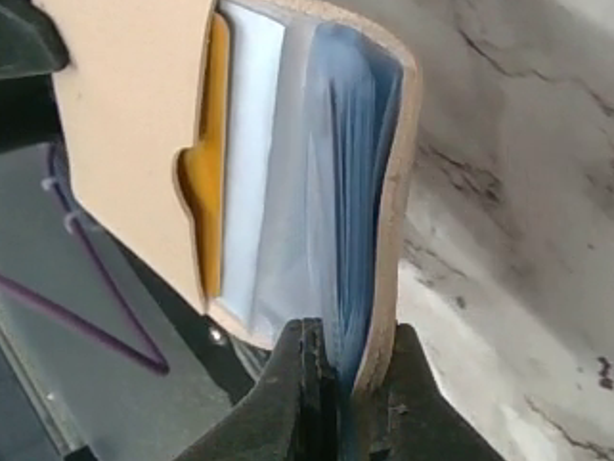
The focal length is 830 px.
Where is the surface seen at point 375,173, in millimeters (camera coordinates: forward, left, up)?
(131, -11, 9)

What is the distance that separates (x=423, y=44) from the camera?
0.22 meters

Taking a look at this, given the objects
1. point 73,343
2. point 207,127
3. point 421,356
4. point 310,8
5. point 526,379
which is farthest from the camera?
point 73,343

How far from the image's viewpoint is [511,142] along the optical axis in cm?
20.6

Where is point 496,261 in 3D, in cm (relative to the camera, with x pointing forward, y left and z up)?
(22.8, -5.3, -0.9)

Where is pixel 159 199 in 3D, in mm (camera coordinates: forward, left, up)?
(204, 35, 7)

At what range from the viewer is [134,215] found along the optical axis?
217 mm

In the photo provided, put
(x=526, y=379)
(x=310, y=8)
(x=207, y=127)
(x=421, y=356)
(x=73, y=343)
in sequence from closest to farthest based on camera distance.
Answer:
(x=421, y=356) → (x=310, y=8) → (x=207, y=127) → (x=526, y=379) → (x=73, y=343)

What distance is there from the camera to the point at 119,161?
0.685 ft

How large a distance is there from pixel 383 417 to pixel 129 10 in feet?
0.37

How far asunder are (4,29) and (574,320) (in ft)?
0.52

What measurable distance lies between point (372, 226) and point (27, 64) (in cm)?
11.8

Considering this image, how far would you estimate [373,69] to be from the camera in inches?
5.33

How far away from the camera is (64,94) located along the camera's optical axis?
213mm

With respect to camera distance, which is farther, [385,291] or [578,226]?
[578,226]

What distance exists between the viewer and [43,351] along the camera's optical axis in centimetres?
87.6

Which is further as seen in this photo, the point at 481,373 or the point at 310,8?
the point at 481,373

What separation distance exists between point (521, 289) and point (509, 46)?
2.63 inches

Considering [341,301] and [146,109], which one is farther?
[146,109]

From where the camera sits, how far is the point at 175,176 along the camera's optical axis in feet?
0.64

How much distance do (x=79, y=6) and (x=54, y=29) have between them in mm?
14

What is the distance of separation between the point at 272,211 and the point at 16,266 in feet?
2.30

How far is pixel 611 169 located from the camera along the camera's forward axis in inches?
7.20
